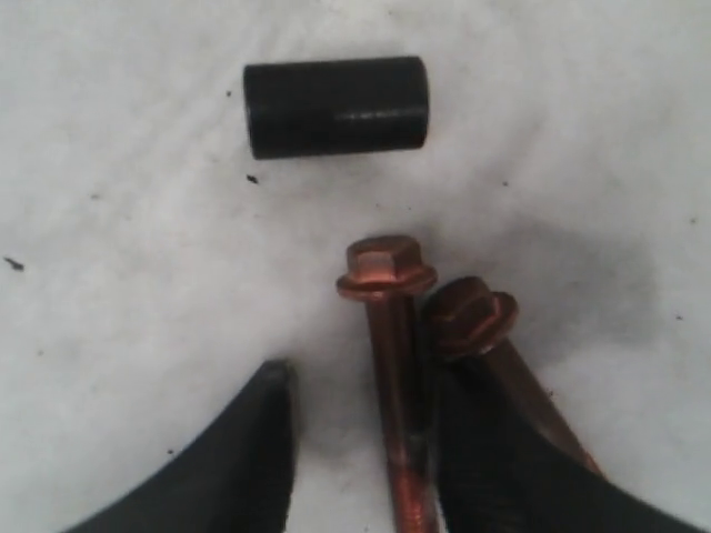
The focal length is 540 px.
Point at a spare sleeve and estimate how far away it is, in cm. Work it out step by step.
Pixel: (337, 108)
Edges: (247, 113), (427, 102)
Apparent size = sqrt((427 - 247)^2 + (113 - 102)^2) = 180 px
Actual size: about 3.4 cm
Distance from the camera = focal length * actual size / apparent size = 540 * 3.4 / 180 = 10.2 cm
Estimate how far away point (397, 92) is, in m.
0.10
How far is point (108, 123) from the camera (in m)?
0.11
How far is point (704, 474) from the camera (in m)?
0.14
